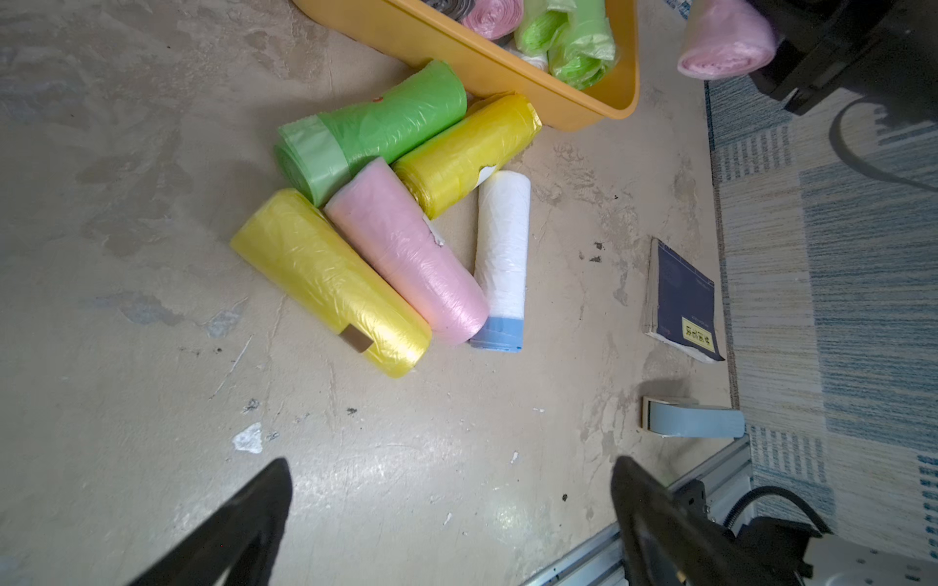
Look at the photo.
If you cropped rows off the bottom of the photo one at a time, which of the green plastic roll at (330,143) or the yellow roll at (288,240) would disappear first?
the yellow roll
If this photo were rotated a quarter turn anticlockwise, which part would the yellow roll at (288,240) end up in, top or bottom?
bottom
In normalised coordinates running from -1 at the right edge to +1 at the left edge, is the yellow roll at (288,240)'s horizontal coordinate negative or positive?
positive
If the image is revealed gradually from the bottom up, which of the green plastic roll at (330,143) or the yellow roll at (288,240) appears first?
the yellow roll
